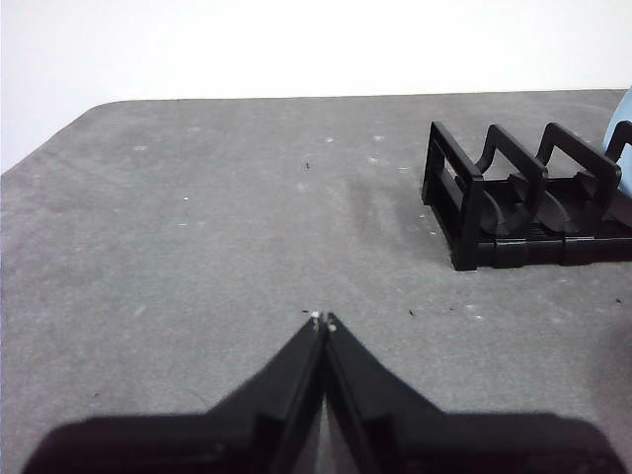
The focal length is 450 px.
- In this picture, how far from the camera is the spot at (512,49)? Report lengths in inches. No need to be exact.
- 28 inches.
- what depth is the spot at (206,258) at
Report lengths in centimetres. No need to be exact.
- 36 centimetres.
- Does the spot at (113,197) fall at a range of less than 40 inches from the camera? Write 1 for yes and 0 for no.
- 1
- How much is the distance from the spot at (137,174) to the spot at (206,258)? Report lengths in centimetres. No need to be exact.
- 19 centimetres.
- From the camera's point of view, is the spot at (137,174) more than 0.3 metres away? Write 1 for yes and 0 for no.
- 1
